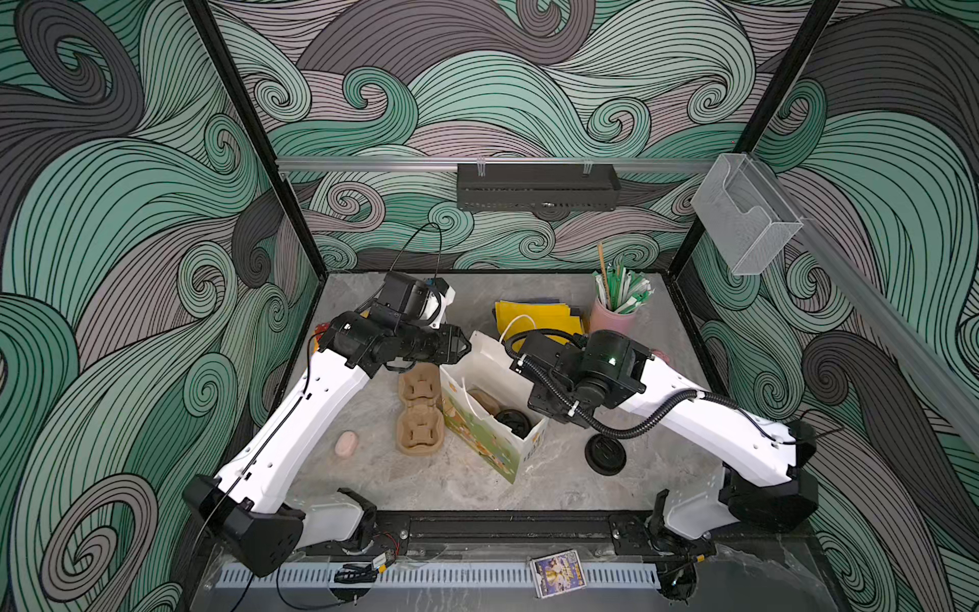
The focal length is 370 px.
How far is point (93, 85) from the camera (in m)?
0.537
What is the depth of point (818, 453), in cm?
74.7
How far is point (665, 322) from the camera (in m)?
1.108
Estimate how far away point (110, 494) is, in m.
0.563
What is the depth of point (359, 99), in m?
0.861
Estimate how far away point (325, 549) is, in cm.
73.4
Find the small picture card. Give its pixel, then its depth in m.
(555, 573), 0.693 m
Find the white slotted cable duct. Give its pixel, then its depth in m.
(461, 575), 0.711 m
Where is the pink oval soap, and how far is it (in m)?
(346, 443), 0.848 m
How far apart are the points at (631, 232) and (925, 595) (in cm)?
91.8
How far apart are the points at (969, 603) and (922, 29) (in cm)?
84.2
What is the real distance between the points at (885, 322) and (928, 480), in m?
0.244
